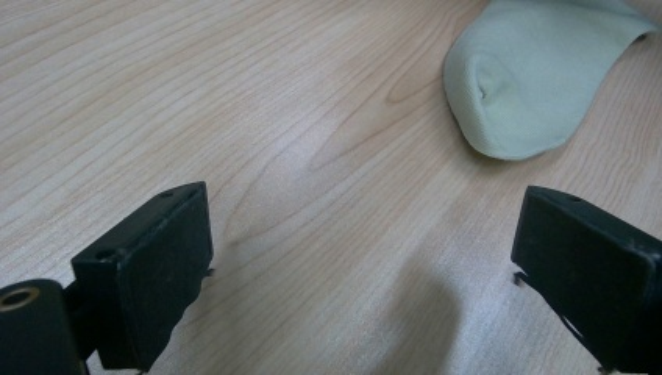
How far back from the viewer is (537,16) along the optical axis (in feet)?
0.61

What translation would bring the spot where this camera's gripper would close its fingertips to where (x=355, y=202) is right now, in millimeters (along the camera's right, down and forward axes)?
(-1, -2, 7)

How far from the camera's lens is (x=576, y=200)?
8.0cm

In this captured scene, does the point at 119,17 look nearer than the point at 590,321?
No

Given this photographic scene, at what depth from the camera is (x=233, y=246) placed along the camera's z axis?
0.350 ft

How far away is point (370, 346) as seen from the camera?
98 millimetres

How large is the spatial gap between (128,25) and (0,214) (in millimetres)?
92

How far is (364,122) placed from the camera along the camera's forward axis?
0.457ft

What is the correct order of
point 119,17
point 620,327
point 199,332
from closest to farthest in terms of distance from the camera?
point 620,327
point 199,332
point 119,17

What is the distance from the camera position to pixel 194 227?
81 millimetres

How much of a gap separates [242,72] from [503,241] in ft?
0.40

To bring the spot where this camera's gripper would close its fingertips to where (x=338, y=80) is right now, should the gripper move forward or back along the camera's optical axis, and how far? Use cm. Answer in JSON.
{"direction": "forward", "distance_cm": 3.5}

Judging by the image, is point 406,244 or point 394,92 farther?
point 394,92

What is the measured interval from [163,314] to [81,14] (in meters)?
0.15

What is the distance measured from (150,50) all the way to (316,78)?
0.07m

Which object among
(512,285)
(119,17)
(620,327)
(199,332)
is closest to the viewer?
(620,327)

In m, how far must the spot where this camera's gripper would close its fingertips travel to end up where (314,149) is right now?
0.03

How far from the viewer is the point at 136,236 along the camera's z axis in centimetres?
6.2

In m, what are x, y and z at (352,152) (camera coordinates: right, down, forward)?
(0.008, -0.014, 0.131)

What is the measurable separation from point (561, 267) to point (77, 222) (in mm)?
133

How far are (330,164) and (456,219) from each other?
5.0 centimetres

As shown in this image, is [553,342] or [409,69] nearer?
[553,342]

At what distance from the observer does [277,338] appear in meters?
0.10

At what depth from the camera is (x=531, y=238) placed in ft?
0.28

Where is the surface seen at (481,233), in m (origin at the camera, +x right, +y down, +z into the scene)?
(0.054, 0.016, 0.122)

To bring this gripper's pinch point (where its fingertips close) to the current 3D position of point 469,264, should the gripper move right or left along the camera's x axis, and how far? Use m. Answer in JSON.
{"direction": "right", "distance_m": 0.037}

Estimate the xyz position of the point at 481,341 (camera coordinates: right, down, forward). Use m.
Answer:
(0.046, 0.047, 0.103)
